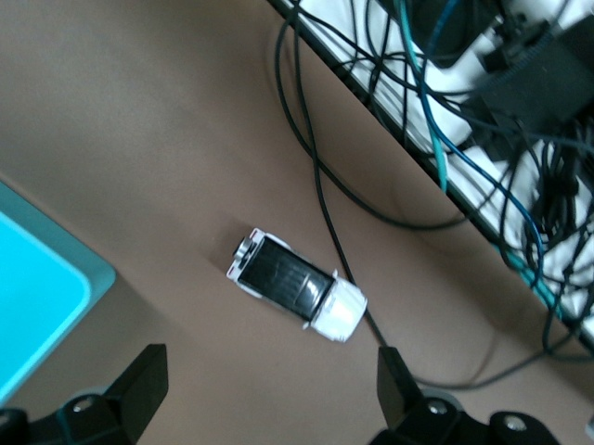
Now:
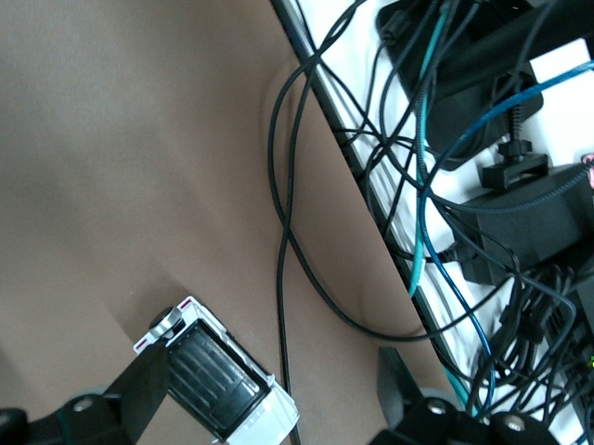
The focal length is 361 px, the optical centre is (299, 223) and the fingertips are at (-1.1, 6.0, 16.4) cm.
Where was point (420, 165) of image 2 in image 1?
[415, 71]
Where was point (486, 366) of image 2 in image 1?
[532, 233]
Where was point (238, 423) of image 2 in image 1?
[318, 309]
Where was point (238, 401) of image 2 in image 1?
[313, 292]
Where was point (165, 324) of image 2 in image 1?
[242, 248]
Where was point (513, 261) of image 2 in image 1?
[518, 125]
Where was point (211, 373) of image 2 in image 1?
[286, 274]
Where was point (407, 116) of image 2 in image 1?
[390, 31]
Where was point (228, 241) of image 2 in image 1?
[272, 181]
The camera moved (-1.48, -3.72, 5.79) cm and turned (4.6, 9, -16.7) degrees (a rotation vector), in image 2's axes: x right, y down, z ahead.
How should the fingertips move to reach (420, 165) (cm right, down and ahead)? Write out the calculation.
Match in image 1: (415, 71)
Lens distortion: small
With the camera's turn undone = (415, 71) rotated by (-4.6, -9, 16.7) degrees = (385, 138)
Disparity in x = 385 - 420 = -35 px
Pixels from centre = 385 - 299 = 86 px
Depth = (focal length × move right - pixels from centre × move ahead) / disparity = (361 × (-1.48) - 86 × 5.79) / (-35) = (-534.28 - 497.94) / (-35) = -1032.22 / (-35) = 29.5 cm
Right of the camera ≈ 10.0 cm
Down from the camera ≈ -4.8 cm
Offset = (right, down, depth) - fingertips = (10.0, -4.8, 29.5) - (-1.1, 6.0, 16.4) = (11.1, -10.8, 13.1) cm
Between the fingers? no
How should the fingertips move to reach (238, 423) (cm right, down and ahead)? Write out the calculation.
Match in image 1: (318, 309)
Lens distortion: small
With the camera's turn undone = (318, 309) rotated by (-4.6, -9, 16.7) degrees = (231, 334)
Disparity in y = 334 - 423 = -89 px
Pixels from centre = 334 - 223 = 111 px
Depth = (focal length × move down - pixels from centre × move ahead) / disparity = (361 × (-3.72) - 111 × 5.79) / (-89) = (-1342.92 - 642.69) / (-89) = -1985.61 / (-89) = 22.3 cm
Right of the camera = (x - centre x) × depth / focal length = (238 - 299) × 22.3 / 361 = -3.8 cm
Down from the camera = (y - centre y) × depth / focal length = (423 - 223) × 22.3 / 361 = 12.4 cm
Offset = (right, down, depth) - fingertips = (-3.8, 12.4, 22.3) - (-1.1, 6.0, 16.4) = (-2.7, 6.4, 5.9) cm
Between the fingers? no
